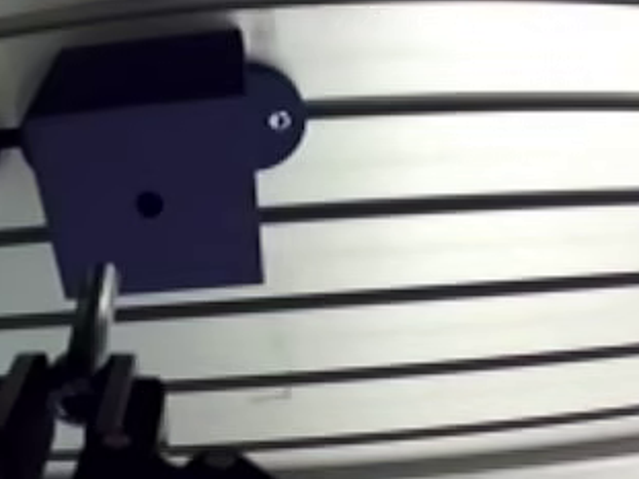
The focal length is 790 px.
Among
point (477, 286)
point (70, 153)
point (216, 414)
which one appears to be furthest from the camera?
point (216, 414)

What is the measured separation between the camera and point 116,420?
0.140 metres

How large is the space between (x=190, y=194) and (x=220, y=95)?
0.037 meters

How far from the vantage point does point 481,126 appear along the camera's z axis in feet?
1.108

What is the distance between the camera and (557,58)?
0.322 metres

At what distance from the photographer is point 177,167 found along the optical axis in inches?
10.17

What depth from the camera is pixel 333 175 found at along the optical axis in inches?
13.58

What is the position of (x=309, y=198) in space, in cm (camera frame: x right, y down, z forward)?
(-0.5, -1.8, 35.0)

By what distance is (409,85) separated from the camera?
324 millimetres

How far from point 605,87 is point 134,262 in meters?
0.216

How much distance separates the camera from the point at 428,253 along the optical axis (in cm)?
37.2

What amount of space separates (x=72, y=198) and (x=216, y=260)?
2.18 inches

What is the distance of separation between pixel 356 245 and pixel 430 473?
16.6 centimetres

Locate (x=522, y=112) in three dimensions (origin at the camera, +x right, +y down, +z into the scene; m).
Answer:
(0.090, -0.056, 0.336)

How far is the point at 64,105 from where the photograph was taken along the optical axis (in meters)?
0.250

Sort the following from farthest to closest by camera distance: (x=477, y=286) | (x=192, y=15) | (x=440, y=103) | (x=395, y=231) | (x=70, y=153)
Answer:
1. (x=477, y=286)
2. (x=395, y=231)
3. (x=440, y=103)
4. (x=192, y=15)
5. (x=70, y=153)

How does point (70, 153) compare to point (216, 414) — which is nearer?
point (70, 153)

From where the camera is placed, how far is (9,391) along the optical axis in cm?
15.0

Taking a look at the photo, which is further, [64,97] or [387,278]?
[387,278]

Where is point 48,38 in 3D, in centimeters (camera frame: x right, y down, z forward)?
(-10.7, -8.3, 29.8)

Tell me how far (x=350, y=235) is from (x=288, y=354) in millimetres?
76

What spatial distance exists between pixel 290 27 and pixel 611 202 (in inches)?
6.98

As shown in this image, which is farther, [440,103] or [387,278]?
[387,278]
